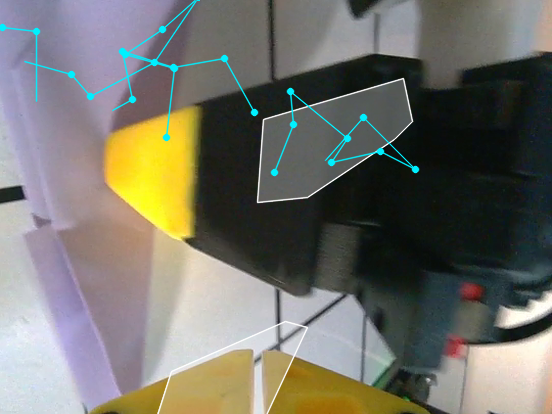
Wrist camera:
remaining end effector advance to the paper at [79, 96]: 1.9 in
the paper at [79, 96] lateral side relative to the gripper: left
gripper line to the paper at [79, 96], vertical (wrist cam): 2.1 in up
